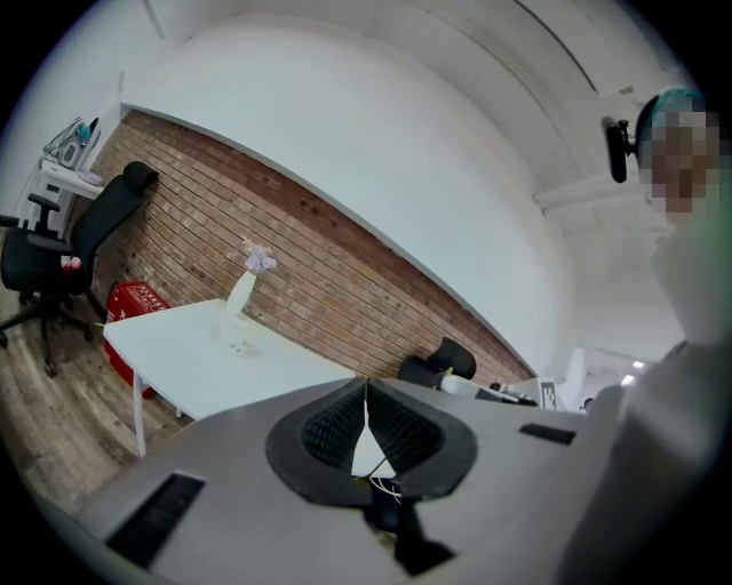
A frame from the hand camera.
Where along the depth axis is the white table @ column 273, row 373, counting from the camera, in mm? 518 mm
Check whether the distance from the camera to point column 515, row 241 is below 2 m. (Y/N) Y
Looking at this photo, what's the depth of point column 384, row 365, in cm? 98.3 cm
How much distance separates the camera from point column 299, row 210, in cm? 80.3 cm
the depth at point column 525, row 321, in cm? 117.1 cm
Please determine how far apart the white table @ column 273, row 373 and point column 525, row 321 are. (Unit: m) 1.811 m
